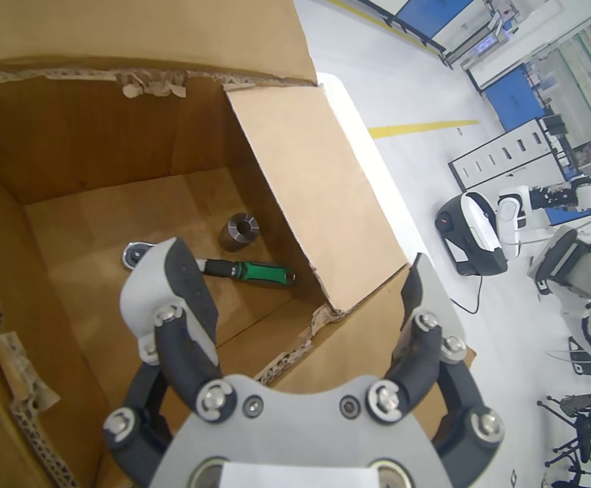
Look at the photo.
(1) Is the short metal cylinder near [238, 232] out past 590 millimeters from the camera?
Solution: no
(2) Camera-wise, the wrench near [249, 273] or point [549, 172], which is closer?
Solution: the wrench near [249, 273]
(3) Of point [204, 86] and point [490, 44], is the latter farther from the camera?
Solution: yes
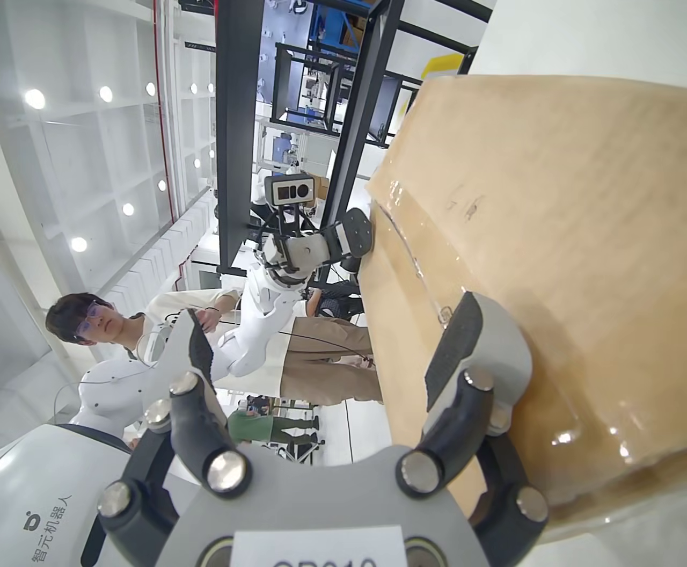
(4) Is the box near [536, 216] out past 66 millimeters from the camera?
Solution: yes
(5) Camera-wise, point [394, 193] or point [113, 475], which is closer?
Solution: point [394, 193]
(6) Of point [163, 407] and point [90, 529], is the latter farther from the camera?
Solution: yes
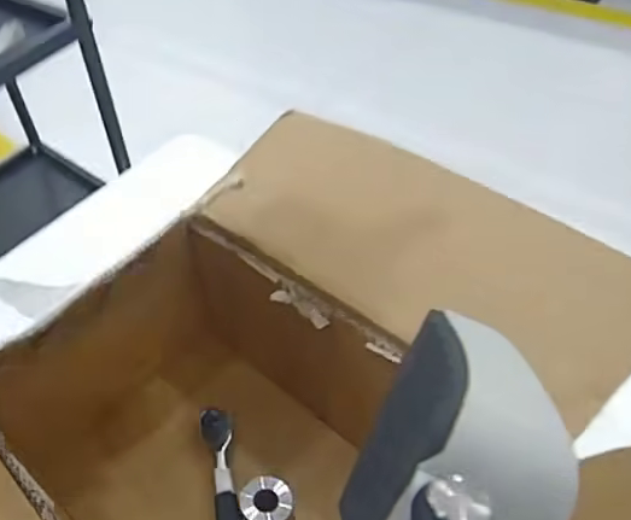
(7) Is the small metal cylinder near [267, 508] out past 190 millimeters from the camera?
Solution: yes
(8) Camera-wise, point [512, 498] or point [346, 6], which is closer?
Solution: point [512, 498]
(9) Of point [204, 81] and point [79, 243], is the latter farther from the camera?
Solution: no
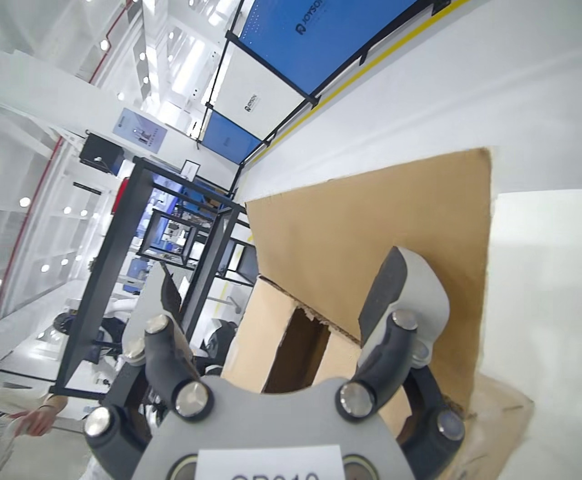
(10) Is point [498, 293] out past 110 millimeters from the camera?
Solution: yes
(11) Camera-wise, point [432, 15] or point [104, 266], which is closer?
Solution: point [104, 266]
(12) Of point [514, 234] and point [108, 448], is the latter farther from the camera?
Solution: no
